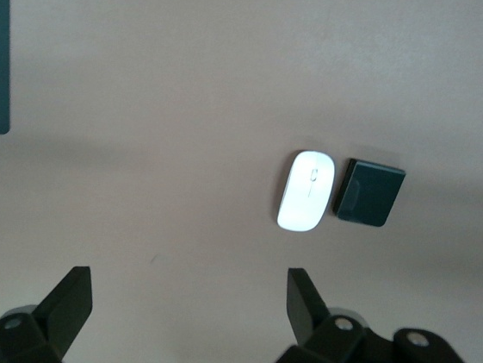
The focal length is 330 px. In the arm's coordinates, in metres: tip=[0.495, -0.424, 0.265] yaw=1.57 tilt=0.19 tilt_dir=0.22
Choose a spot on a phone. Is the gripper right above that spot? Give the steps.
Phone: at (371, 193)
Where the gripper would land: (192, 150)
Gap right in the image ≈ 0.233 m
Gap up in the image ≈ -0.062 m
Image right, in the arm's axes = (cos(yaw), sin(yaw)) = (cos(1.57), sin(1.57)) = (0.001, 1.000)
Image up, in the arm's axes = (-sin(yaw), cos(yaw)) = (-1.000, 0.001)
Move = gap right × image right + gap up × image up = 0.233 × (0.001, 1.000) + (-0.062) × (-1.000, 0.001) = (0.062, 0.233) m
Goal = tip + move = (0.495, -0.424) + (0.062, 0.233) = (0.557, -0.191) m
Length of the move = √(0.062² + 0.233²) = 0.241 m
Lined up (within 0.02 m)? 0.241 ≥ 0.02, so no
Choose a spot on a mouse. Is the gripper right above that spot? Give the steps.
Mouse: at (306, 191)
Where the gripper would land: (192, 150)
Gap right in the image ≈ 0.141 m
Gap up in the image ≈ -0.052 m
Image right, in the arm's axes = (cos(yaw), sin(yaw)) = (cos(1.57), sin(1.57)) = (0.001, 1.000)
Image up, in the arm's axes = (-sin(yaw), cos(yaw)) = (-1.000, 0.001)
Move = gap right × image right + gap up × image up = 0.141 × (0.001, 1.000) + (-0.052) × (-1.000, 0.001) = (0.052, 0.141) m
Goal = tip + move = (0.495, -0.424) + (0.052, 0.141) = (0.547, -0.283) m
Length of the move = √(0.052² + 0.141²) = 0.150 m
Lined up (within 0.02 m)? 0.150 ≥ 0.02, so no
